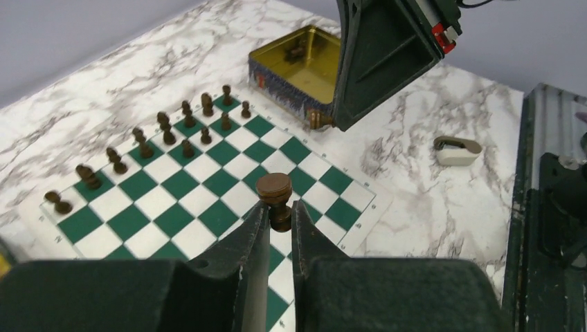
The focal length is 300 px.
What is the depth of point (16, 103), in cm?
44.5
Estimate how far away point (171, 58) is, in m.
0.549
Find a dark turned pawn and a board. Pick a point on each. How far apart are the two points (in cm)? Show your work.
Dark turned pawn: pixel (61, 205), depth ≈ 34.1 cm
Board: pixel (165, 207), depth ≈ 36.7 cm
Gap in the image plane ≈ 10.9 cm
Depth gap = 36.7 - 34.1 = 2.6 cm
Straight-line distance = √(gap in the image plane² + depth gap²) = √(10.9² + 2.6²) = 11.2 cm
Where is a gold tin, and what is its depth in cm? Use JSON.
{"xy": [292, 63], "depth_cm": 57.4}
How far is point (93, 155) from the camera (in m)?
0.402
